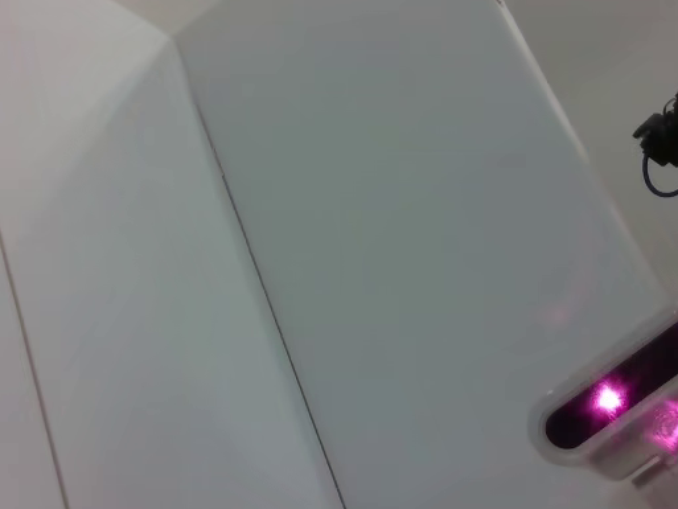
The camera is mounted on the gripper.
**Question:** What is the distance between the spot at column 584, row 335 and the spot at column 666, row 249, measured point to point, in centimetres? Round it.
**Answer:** Around 74 centimetres, point to point.

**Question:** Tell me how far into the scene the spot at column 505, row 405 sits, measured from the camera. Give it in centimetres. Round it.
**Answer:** The spot at column 505, row 405 sits about 81 centimetres away.

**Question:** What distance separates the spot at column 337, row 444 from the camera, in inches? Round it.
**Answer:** That's 35 inches.

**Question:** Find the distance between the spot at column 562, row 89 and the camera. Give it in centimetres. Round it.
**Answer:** Close to 158 centimetres.

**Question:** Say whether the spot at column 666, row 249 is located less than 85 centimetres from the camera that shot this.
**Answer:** no

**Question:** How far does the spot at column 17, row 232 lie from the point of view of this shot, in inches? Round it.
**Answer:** About 26 inches.

